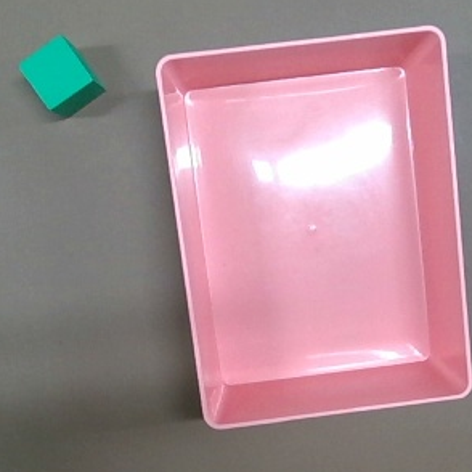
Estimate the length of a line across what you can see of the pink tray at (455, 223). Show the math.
Actual size ≈ 32.7 cm
Edge pixels: (298, 42), (339, 413)
Apparent size = √((339 − 298)² + (413 − 42)²) = 373 px
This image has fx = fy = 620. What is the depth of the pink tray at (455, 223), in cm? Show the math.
Distance from the camera = focal length × actual size / apparent size = 620 × 32.7 / 373 = 54.4 cm
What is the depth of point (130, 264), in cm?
62.4
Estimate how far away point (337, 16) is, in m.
0.596
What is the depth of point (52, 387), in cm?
63.9
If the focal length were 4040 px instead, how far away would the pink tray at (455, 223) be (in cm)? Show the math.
Distance from the camera = focal length × actual size / apparent size = 4040 × 32.7 / 373 = 354.2 cm
